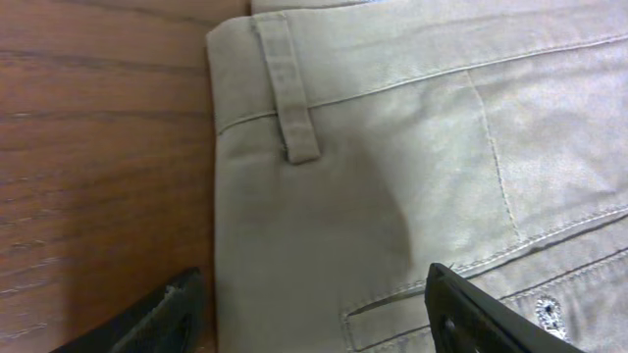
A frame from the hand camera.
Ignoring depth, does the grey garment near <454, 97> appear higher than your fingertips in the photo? yes
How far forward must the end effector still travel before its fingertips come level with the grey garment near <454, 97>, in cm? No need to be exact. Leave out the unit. 5
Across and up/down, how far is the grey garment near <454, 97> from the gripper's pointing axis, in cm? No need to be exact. 5 to the right, 5 up
